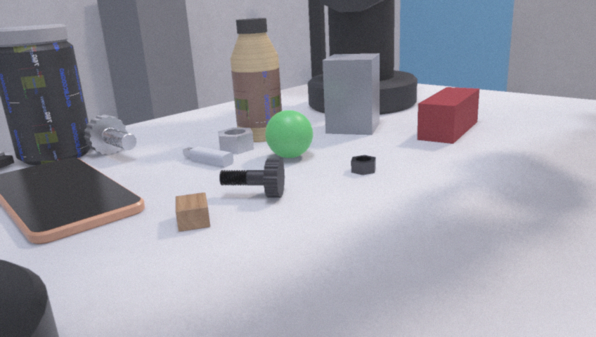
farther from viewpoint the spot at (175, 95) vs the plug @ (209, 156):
spot at (175, 95)
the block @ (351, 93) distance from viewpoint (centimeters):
49.3
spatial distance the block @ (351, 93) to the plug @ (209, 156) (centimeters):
15.8
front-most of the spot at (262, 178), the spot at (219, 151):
spot at (262, 178)
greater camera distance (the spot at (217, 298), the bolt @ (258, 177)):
bolt @ (258, 177)
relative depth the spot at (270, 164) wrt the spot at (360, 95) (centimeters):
-14.3
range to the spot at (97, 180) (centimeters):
39.1
